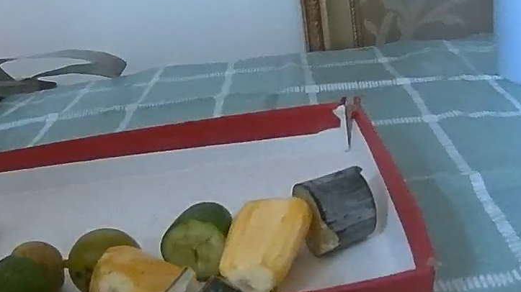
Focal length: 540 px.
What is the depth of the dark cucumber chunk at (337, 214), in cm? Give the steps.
Actual span ≈ 3.4 cm
Edge pixels: (325, 175), (348, 246)
Span in the image = √((348 - 325)² + (246 - 175)²) = 75 px
Distance from the camera = focal length × actual span / span in the image = 540 × 3.4 / 75 = 24.5 cm
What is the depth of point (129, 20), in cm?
81.8
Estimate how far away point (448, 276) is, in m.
0.22
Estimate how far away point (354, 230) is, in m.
0.24
